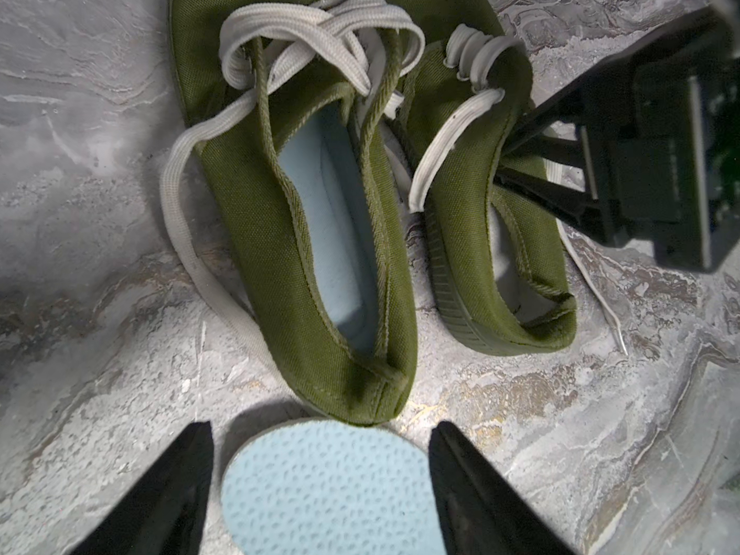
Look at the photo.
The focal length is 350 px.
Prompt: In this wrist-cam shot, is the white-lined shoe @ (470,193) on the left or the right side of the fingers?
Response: right

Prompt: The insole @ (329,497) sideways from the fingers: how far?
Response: 0.3cm right

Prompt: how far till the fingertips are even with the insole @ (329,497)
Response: ~5.0cm

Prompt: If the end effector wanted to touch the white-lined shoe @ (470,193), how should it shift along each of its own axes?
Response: 7.4cm right, then 3.0cm up, then 10.7cm forward

